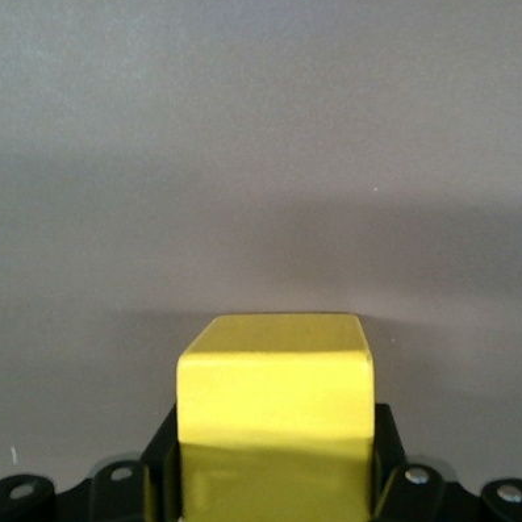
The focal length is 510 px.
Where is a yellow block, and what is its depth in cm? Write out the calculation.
Pixel: (272, 388)
Opposite edges: (178, 426), (373, 424)
Span in the image = sqrt((373 - 178)**2 + (426 - 424)**2) = 195 px
Physical span ~ 5.1 cm
Depth = focal length * physical span / span in the image = 510 * 5.1 / 195 = 13.3 cm
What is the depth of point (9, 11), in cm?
15.5
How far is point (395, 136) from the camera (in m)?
0.162
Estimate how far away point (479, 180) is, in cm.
16.5
